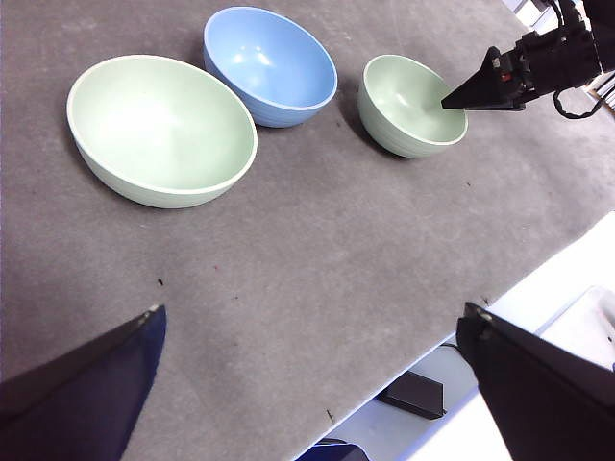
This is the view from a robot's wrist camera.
In the photo, the blue bowl at 269,61 is found to the left of the gripper.
In the photo, the pale green bowl at 159,125 is found to the left of the gripper.
In image space, the end effector points at the pale green bowl at 159,125 after moving up.
The picture puts the pale green bowl at 159,125 at a depth of 38.6 cm.
To face the blue bowl at 269,61 head-on, the arm should shift in its camera frame up.
From where the picture was taken, the blue bowl at 269,61 is about 49.0 cm away.
